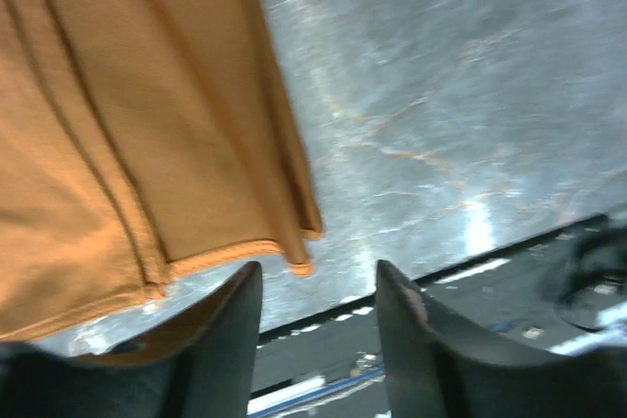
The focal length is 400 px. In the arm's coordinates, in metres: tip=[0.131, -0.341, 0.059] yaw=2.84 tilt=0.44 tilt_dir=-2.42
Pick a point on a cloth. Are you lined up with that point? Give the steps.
Cloth: pixel (117, 164)
Going straight down, the gripper lands at: (294, 214)
Error right in the picture ~ -0.072 m
Error up in the picture ~ 0.032 m
Picture right, in the arm's axes = (cos(yaw), sin(yaw)) = (cos(2.84), sin(2.84)) = (-0.955, 0.297)
Picture up, in the arm's axes = (-sin(yaw), cos(yaw)) = (-0.297, -0.955)
Move = error right * picture right + error up * picture up = -0.072 * (-0.955, 0.297) + 0.032 * (-0.297, -0.955) = (0.059, -0.052) m
Goal = tip + move = (0.131, -0.341) + (0.059, -0.052) = (0.190, -0.393) m
Length of the move = sqrt(0.059**2 + (-0.052)**2) = 0.079 m
Lined up (within 0.02 m)? 0.079 >= 0.02, so no
